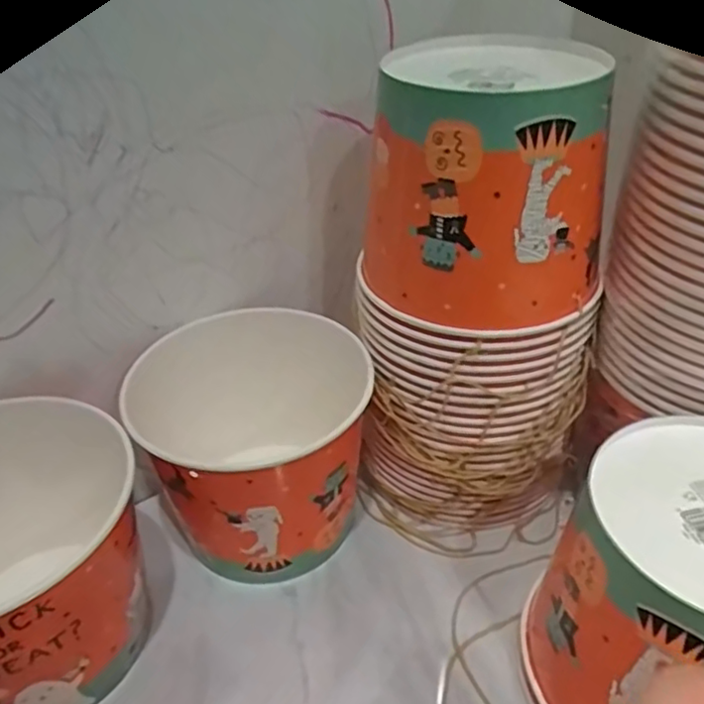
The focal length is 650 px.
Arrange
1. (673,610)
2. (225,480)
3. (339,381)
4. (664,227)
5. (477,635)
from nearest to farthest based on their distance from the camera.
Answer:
(673,610) < (664,227) < (225,480) < (477,635) < (339,381)

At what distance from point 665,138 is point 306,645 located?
36.3 centimetres

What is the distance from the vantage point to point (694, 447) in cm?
34.8

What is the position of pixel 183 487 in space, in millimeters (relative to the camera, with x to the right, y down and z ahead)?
(-102, 82, 394)

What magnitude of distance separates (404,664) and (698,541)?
196 mm

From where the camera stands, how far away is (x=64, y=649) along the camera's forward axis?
0.350 meters

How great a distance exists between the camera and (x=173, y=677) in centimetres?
40.2

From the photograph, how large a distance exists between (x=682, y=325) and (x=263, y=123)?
29.1 cm

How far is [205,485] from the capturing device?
1.265 ft

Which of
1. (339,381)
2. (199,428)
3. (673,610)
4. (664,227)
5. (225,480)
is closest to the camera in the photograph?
(673,610)

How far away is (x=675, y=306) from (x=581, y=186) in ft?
0.270

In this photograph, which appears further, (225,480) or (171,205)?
(171,205)

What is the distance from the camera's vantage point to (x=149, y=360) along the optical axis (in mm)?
448

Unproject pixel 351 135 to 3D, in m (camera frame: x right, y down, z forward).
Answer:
(0.000, -0.160, 0.481)

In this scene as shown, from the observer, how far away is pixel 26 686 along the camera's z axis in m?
0.350

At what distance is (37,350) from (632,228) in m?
0.380

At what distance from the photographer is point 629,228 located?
366 millimetres

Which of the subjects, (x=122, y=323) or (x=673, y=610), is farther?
(x=122, y=323)

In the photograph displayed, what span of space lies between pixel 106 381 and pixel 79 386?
18mm

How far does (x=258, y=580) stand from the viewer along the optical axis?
1.473ft

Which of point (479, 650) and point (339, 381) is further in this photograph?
point (339, 381)

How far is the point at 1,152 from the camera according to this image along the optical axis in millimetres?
361

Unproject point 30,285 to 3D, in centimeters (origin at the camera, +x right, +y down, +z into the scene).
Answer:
(-19.6, -4.1, 39.7)
